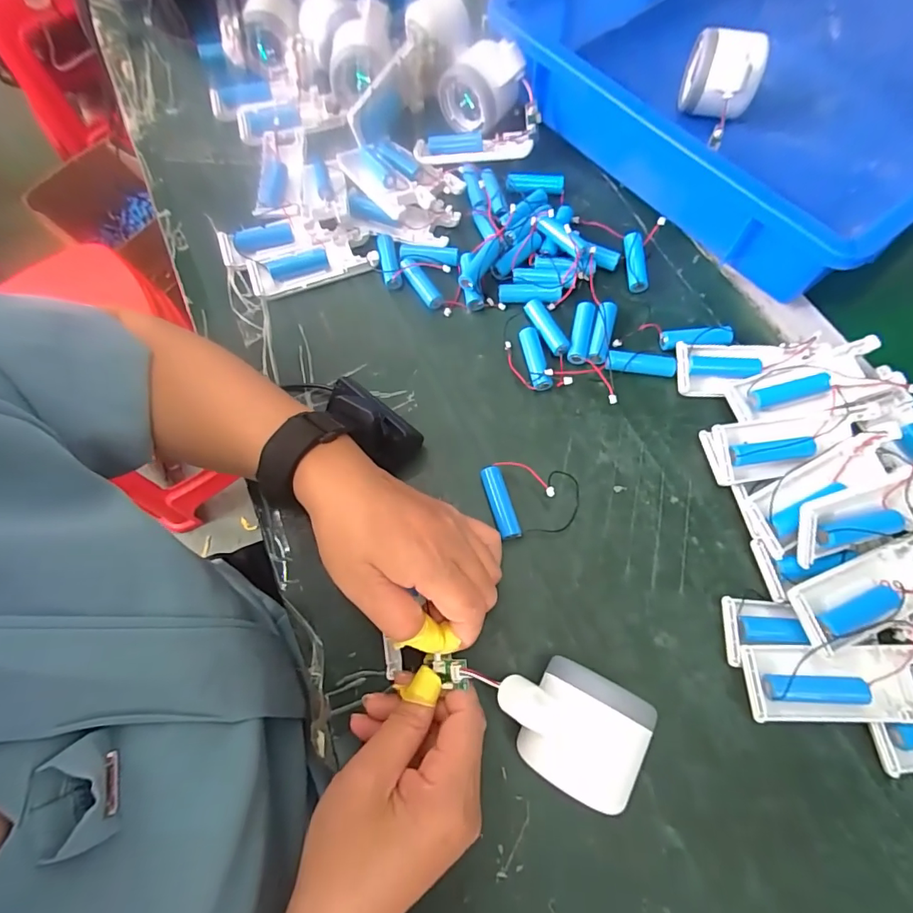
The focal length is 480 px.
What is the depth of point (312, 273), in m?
0.396
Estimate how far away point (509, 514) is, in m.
0.314
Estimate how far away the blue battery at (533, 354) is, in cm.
36.3
